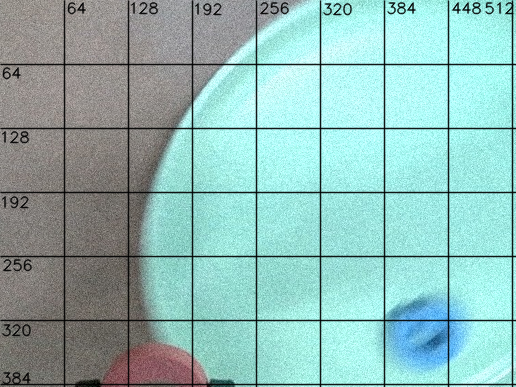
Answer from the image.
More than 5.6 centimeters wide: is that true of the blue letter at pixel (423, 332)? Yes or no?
no
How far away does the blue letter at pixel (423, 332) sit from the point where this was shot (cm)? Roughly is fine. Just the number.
22
